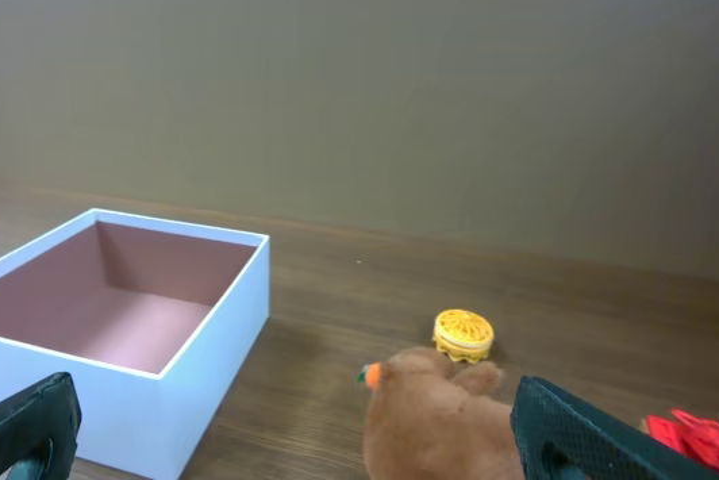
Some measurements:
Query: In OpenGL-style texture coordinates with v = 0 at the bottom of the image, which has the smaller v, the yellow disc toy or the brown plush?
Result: The brown plush
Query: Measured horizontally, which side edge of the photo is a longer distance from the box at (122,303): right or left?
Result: Right
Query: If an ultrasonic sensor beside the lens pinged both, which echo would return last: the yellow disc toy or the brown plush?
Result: The yellow disc toy
